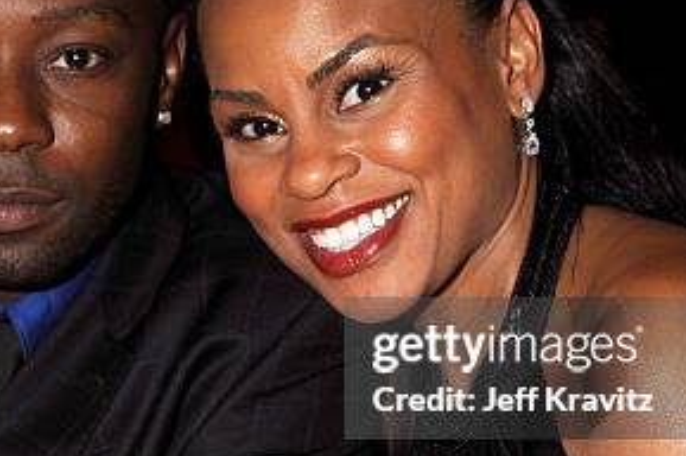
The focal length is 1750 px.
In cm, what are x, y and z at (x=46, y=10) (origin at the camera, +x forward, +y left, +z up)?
(156, 27, 20)

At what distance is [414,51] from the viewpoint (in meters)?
1.38

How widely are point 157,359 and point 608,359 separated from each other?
47cm

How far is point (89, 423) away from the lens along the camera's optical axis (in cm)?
156

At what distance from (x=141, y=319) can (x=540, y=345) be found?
390 millimetres

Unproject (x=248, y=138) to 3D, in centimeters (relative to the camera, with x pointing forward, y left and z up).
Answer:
(144, 8, 7)

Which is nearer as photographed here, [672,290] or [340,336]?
[672,290]

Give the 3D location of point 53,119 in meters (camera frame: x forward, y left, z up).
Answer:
(1.56, 0.26, 0.10)

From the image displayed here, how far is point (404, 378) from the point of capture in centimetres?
159

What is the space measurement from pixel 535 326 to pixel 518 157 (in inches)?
5.9

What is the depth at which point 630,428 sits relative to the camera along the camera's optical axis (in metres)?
1.26

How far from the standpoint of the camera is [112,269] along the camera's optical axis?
1635 mm

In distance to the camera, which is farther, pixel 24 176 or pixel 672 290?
pixel 24 176

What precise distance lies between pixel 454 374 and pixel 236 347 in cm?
20

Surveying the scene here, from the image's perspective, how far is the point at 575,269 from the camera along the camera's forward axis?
1.45 metres

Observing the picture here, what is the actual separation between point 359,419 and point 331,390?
4 cm

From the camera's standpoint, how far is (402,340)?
1589mm

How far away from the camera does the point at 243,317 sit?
162 centimetres

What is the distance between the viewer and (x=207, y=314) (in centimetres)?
163

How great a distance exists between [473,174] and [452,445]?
24 centimetres

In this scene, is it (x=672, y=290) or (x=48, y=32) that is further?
(x=48, y=32)
